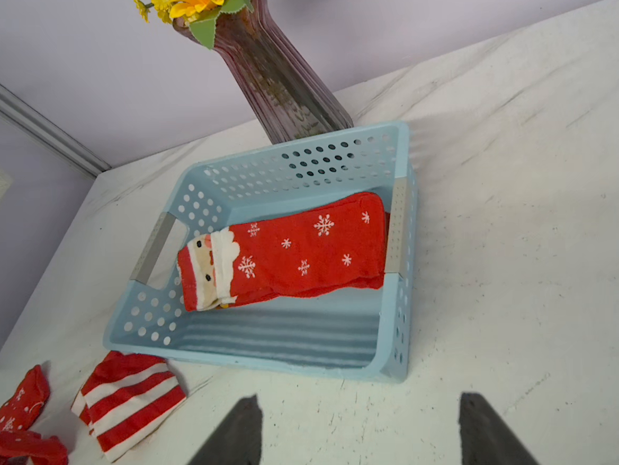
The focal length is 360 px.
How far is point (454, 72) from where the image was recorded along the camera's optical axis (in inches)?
17.05

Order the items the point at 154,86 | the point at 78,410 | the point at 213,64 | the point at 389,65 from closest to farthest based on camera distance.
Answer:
the point at 78,410 → the point at 389,65 → the point at 213,64 → the point at 154,86

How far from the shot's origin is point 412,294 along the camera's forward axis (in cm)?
32.1

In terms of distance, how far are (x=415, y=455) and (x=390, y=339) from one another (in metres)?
0.100

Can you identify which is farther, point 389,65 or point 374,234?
point 389,65

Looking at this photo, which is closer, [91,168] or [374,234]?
[374,234]

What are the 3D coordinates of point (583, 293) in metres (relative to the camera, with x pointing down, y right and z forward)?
(0.044, 0.211, 0.251)

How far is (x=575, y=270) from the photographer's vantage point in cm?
26.1

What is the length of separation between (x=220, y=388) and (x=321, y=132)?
274 mm

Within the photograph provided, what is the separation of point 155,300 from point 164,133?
40.8 cm

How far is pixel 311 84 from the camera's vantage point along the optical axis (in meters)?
0.383

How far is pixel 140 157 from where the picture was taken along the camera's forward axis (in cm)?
79.9

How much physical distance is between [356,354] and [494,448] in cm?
25.8

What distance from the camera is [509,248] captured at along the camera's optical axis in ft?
0.969

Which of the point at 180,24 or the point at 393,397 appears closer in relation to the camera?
the point at 393,397

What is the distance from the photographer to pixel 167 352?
0.325 metres

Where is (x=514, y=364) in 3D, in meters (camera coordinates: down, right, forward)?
(0.092, 0.155, 0.255)

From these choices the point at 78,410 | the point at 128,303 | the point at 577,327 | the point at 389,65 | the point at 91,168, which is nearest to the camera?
the point at 577,327

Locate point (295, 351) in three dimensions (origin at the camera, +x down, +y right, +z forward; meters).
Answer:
(0.106, -0.011, 0.356)

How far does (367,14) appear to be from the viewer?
459 millimetres

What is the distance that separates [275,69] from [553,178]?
28.4 centimetres

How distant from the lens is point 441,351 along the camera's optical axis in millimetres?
287

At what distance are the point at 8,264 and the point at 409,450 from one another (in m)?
0.733
